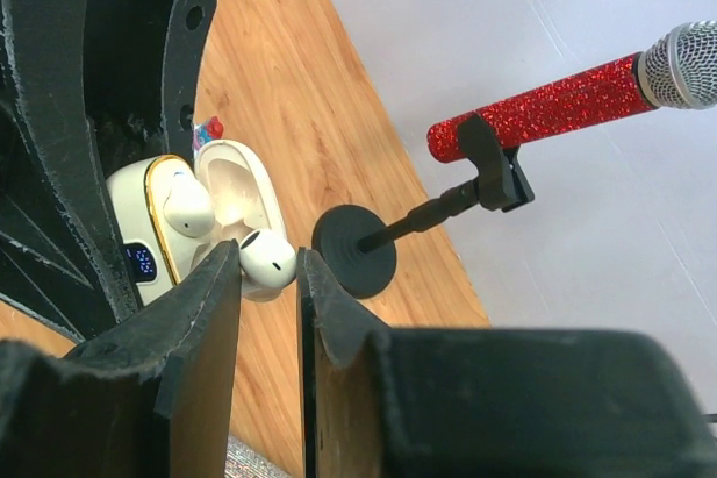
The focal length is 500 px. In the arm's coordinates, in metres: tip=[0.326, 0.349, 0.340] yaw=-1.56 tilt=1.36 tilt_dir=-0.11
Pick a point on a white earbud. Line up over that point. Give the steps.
White earbud: at (266, 254)
Spot straight below the gripper: (267, 256)
Offset right in the picture ≈ -0.005 m
Offset up in the picture ≈ -0.003 m
Picture right, in the arm's axes = (cos(yaw), sin(yaw)) = (cos(-1.56), sin(-1.56)) = (0.011, -1.000)
Picture up, in the arm's axes = (-sin(yaw), cos(yaw)) = (1.000, 0.011)
Move = offset right × picture right + offset up × picture up = -0.005 × (0.011, -1.000) + (-0.003) × (1.000, 0.011) = (-0.003, 0.005) m
Goal = tip + move = (0.326, 0.349) + (-0.003, 0.005) = (0.323, 0.354) m
Length of the move = √((-0.003)² + 0.005²) = 0.006 m
Lined up before moving (within 0.02 m)? 0.006 < 0.02, so yes
